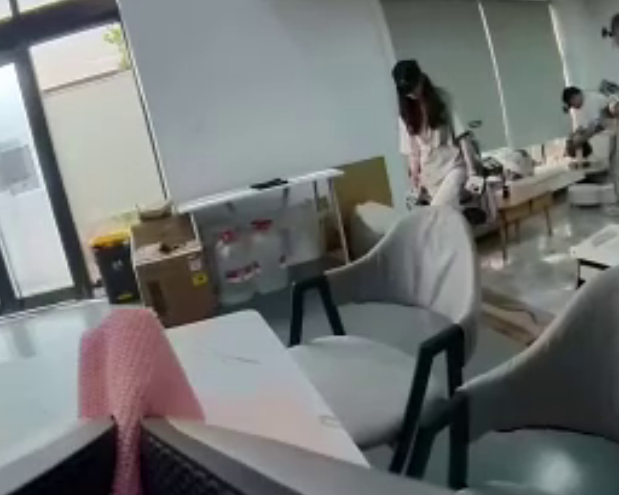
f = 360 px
- point (274, 63) camera depth (meters): 2.80
- Distance (point (71, 117), point (177, 88)) (meters): 0.92
- lens-to-point (346, 42) distance (meters): 3.05
- depth of point (177, 88) (meters): 2.52
- camera distance point (412, 35) minus point (298, 261) (meters): 0.48
- depth of point (189, 39) (meters): 2.49
